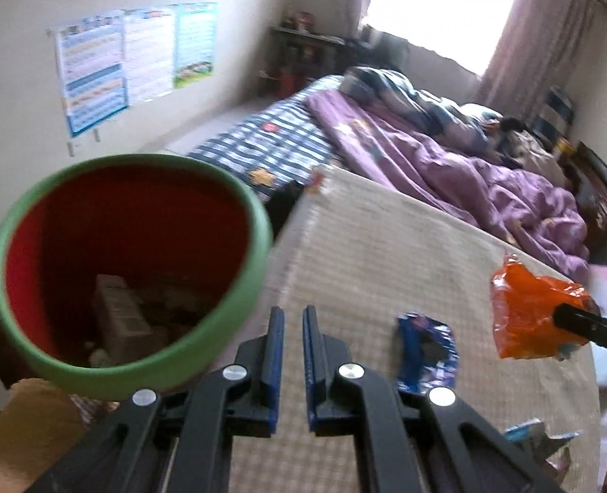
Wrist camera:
Q: Work out which of the point at column 260, row 427 and the red bin located at column 129, row 224 is closer to the camera.
A: The point at column 260, row 427 is nearer.
Q: How distant is the red bin located at column 129, row 224 from the point at column 256, row 283?
A: roughly 8.1 inches
Q: Say which is nearer to the lens: the point at column 178, row 358 or the point at column 372, row 154.
A: The point at column 178, row 358 is nearer the lens.
Q: Tell me how far into the scene the point at column 144, row 330 sits, measured from the camera.
A: About 11.0 inches from the camera.
Q: the depth at the point at column 256, row 283?
A: It's roughly 7.7 inches from the lens.
Q: The point at column 178, row 358 to the point at column 260, row 427, how far?
A: Somewhere around 4.0 inches.
Q: closer one? the point at column 245, row 390 / the point at column 62, row 263
A: The point at column 245, row 390 is closer.
Q: how far apart the point at column 144, row 330 and the point at column 245, row 390
A: They're about 10.4 inches apart.
